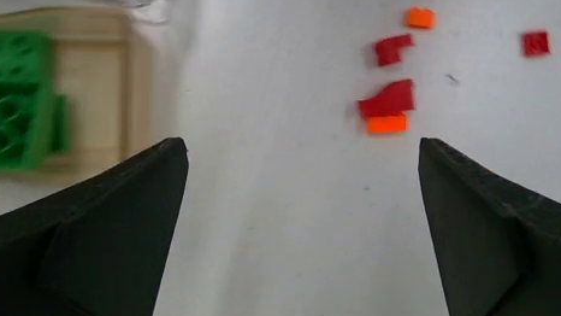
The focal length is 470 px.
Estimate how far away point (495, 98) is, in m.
0.304
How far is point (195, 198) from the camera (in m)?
0.277
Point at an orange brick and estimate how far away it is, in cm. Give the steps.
Pixel: (379, 124)
Edge pixels: (367, 126), (408, 122)
Span in the image = √((408 − 367)² + (126 − 122)²) = 41 px
Real span ≈ 2.5 cm
Distance from the camera = focal length × real span ÷ span in the image = 470 × 2.5 ÷ 41 = 28.7 cm
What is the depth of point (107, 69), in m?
0.273
